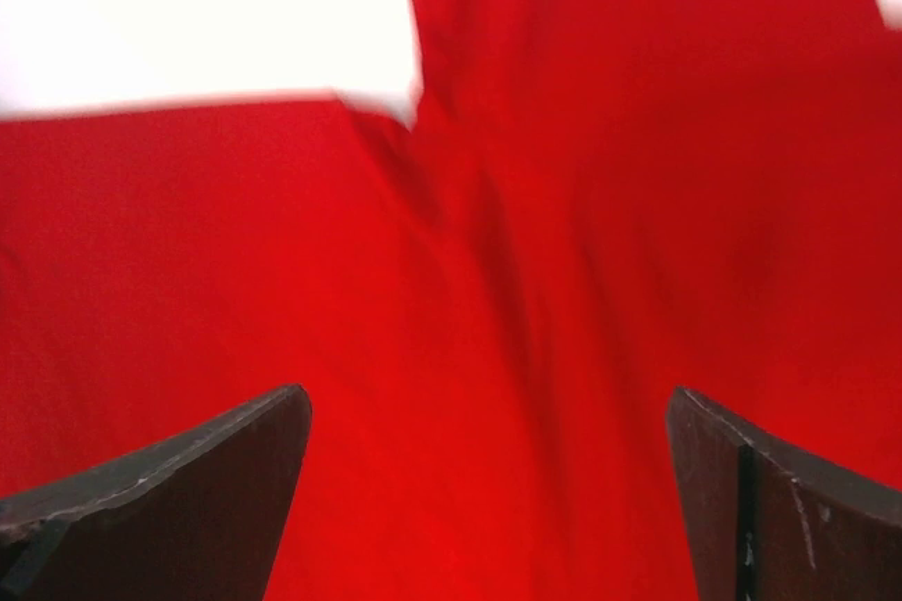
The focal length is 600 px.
Depth to the cloth located at (679, 201), please. I need it in centimeters. Just the number.
23.0
Do you need to move left to be aligned with the cloth located at (679, 201)? (yes/no)
No.
